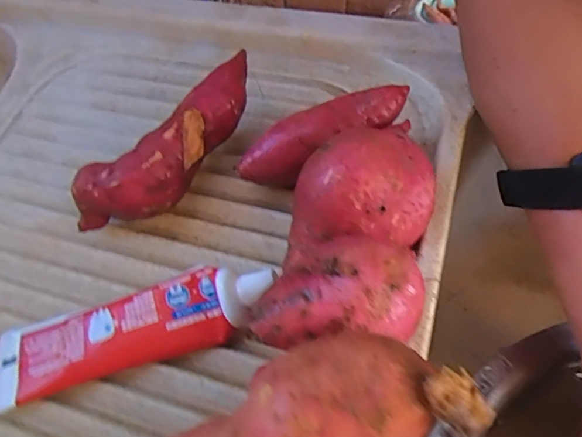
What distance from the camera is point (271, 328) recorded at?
171mm

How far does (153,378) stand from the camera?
0.231 meters

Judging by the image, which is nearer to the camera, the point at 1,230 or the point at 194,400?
the point at 194,400

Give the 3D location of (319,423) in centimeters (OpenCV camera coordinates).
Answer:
(0.7, 4.9, 11.0)

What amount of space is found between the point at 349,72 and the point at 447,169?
115 millimetres

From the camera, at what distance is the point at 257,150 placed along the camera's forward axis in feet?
0.839

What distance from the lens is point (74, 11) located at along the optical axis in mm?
370

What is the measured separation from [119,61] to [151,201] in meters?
0.166

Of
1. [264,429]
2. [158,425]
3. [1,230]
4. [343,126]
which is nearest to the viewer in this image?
[264,429]

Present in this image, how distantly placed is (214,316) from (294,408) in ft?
0.419

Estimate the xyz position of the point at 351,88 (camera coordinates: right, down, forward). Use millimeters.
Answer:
(41, -90, 319)

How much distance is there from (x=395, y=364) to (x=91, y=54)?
13.99 inches

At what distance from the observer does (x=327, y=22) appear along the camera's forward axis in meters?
0.327

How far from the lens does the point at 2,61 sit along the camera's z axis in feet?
1.470

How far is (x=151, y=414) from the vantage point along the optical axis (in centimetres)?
22.4

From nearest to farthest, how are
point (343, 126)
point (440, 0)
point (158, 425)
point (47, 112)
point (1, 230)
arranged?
point (158, 425), point (343, 126), point (1, 230), point (47, 112), point (440, 0)

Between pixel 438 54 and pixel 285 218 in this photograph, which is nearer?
pixel 285 218

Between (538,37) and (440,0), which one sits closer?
(538,37)

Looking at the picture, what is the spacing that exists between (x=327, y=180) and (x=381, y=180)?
0.078ft

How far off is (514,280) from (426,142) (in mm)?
184

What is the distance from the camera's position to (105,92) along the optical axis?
337mm

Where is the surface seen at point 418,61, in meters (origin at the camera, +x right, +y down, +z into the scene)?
(0.083, -0.101, 0.298)

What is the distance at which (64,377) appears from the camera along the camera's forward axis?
0.230m
